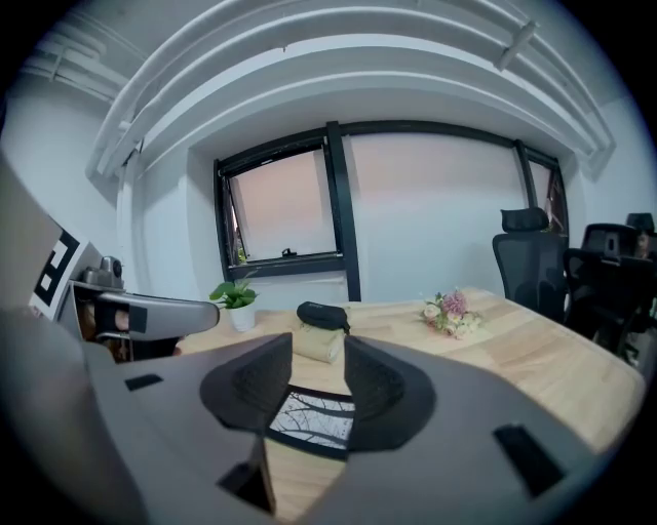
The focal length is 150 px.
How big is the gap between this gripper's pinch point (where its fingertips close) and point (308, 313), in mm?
330

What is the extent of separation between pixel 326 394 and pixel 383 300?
2.812 ft

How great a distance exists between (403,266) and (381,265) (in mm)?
153

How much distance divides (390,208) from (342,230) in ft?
1.191

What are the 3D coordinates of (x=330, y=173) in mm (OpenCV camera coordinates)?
(46, -550, 890)

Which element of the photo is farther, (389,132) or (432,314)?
(389,132)

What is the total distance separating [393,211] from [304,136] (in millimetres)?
765

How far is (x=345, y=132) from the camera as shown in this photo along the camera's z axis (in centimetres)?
83.7

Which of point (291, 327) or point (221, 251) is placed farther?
point (221, 251)

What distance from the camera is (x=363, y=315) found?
54.2 centimetres

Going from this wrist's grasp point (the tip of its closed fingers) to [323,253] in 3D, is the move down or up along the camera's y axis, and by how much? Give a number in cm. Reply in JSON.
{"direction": "up", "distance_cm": 10.9}

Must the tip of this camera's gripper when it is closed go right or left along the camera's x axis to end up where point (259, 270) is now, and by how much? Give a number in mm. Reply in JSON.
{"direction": "left", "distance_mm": 435}

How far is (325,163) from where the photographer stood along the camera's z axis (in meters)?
0.895

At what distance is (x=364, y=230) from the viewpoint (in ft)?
3.141

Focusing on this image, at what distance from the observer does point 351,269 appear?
887 millimetres

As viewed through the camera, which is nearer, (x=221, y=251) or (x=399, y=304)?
(x=399, y=304)

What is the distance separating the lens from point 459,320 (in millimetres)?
314

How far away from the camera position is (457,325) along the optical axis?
12.23 inches

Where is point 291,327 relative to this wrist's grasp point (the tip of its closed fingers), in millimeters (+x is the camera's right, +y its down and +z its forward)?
(-85, 139, 322)

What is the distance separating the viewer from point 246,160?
90.7 cm

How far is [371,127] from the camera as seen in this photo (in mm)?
810

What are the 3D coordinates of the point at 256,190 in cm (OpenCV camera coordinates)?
(-50.9, -55.0, 107.4)

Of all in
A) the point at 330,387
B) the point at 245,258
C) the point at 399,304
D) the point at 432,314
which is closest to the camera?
the point at 330,387

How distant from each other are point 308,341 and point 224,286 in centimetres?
33.3

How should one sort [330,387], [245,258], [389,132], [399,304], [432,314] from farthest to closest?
[245,258]
[389,132]
[399,304]
[432,314]
[330,387]

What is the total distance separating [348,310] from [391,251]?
0.549 metres

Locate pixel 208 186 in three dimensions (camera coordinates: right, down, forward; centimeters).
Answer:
(-81.9, -54.8, 90.6)
